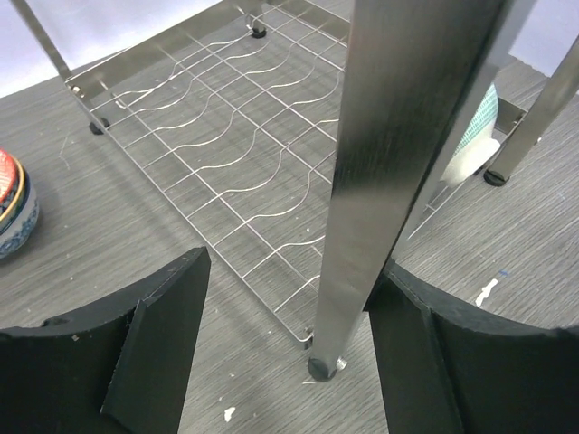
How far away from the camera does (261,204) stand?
36.5 cm

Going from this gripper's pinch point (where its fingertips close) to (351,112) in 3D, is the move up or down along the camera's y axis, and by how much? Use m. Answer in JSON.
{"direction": "up", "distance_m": 0.037}

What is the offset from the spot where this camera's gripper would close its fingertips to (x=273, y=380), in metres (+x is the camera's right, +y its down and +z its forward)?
(-0.010, 0.110, 0.128)

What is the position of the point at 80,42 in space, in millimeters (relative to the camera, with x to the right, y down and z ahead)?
(-305, -258, 512)

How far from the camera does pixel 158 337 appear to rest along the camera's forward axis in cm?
9.5

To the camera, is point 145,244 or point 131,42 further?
point 131,42

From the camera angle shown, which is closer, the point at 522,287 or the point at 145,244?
the point at 522,287

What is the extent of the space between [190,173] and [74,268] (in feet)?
0.489

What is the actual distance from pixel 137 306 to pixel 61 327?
19 millimetres

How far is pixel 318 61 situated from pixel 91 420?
0.492 m

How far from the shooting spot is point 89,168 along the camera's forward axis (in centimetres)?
40.5

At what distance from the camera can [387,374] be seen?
113 mm

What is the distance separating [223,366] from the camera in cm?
28.5

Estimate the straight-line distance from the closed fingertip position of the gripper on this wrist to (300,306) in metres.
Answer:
0.169

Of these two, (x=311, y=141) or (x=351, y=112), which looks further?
(x=311, y=141)

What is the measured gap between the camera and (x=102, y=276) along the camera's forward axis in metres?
0.334

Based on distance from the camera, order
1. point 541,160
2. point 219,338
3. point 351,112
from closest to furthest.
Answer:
point 351,112, point 219,338, point 541,160

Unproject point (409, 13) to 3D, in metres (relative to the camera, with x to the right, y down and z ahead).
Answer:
(0.017, -0.029, 0.050)

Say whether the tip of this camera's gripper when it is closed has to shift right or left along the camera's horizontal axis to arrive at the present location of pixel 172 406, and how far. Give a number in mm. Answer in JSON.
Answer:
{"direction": "left", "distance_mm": 33}

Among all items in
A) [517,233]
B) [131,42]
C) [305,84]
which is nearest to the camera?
[517,233]

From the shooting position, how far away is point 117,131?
0.434 metres

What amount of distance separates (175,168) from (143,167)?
3.8 cm

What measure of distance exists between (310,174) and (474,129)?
6.68 inches

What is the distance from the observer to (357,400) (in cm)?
26.7

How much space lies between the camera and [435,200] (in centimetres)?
35.5

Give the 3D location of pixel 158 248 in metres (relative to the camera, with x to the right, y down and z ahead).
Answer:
(-0.128, 0.029, 0.346)

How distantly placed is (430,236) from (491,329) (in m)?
0.281
